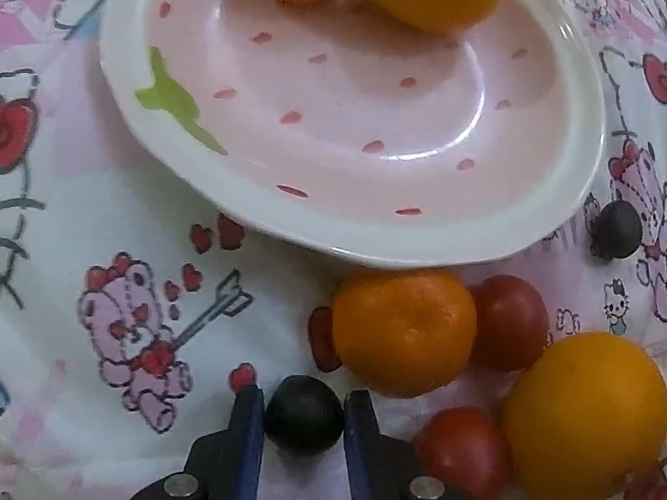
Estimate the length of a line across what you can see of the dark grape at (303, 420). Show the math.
Actual span ≈ 2.2 cm
Edges: (293, 450), (319, 379)
Apparent span = √((319 − 293)² + (450 − 379)²) = 76 px
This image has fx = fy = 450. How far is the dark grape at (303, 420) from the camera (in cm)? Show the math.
Depth = focal length × actual span / apparent span = 450 × 2.2 / 76 = 13.0 cm
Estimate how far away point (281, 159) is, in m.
0.14
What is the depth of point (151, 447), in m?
0.12
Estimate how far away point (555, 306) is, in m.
0.15
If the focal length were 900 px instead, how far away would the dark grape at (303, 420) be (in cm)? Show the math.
Depth = focal length × actual span / apparent span = 900 × 2.2 / 76 = 26.1 cm
